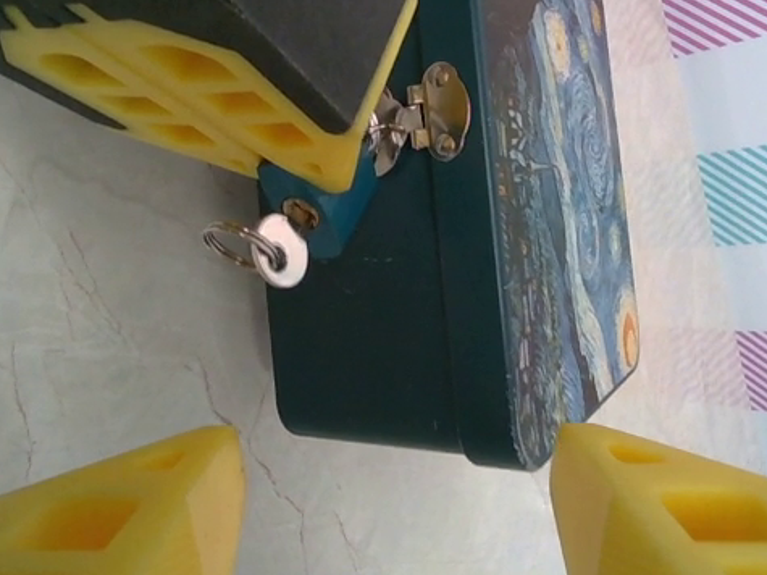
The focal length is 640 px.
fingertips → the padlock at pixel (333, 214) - 54 millimeters
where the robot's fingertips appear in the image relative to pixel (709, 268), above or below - below
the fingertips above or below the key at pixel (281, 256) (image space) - below
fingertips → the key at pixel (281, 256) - 49 millimeters
